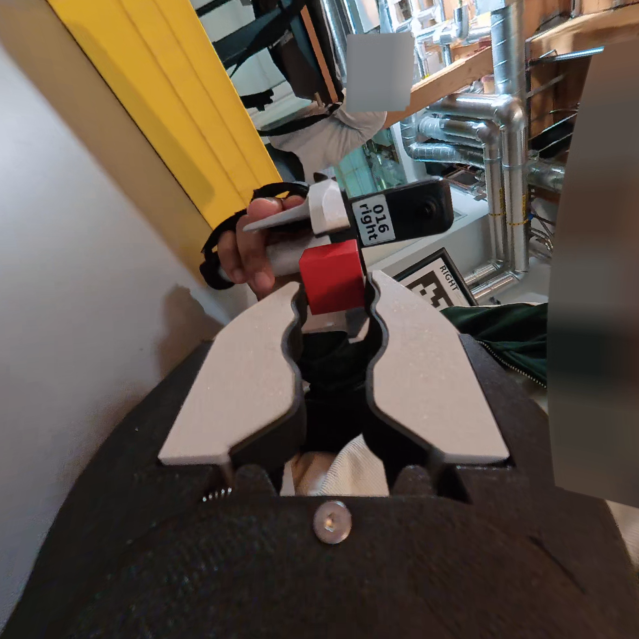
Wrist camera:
Give me the range from the camera to the spot at pixel <10, 76>. Answer in centimetres. 17 cm
What's the distance to the spot at pixel <521, 262> from the camera position (centimetres)? 289 cm
Could you estimate how far the spot at pixel <535, 129> is from the camera (centimetres)? 287 cm
